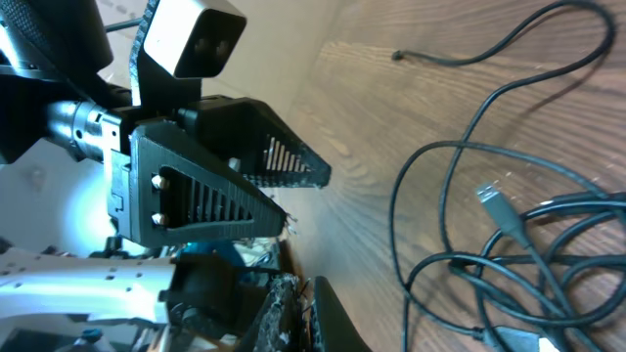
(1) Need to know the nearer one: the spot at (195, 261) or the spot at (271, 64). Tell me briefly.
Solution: Looks like the spot at (195, 261).
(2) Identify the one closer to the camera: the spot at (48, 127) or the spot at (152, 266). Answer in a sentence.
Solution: The spot at (48, 127) is the nearer one.
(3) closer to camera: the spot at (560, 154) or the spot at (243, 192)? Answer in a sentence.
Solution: That's the spot at (243, 192).
